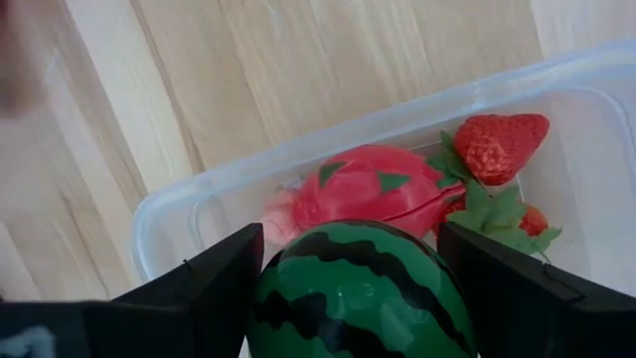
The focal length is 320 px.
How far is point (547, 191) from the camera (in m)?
0.157
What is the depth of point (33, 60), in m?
0.210
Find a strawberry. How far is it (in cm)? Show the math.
Position in the image: (502, 146)
Edges: (469, 168), (524, 114)
Apparent size = √((524 - 469)² + (168 - 114)²) = 77 px
Physical size ≈ 3.1 cm
Distance from the camera = focal length · physical size / apparent size = 320 · 3.1 / 77 = 12.9 cm
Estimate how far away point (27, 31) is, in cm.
20.6
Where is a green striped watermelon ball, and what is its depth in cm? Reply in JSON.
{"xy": [363, 288], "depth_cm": 6.7}
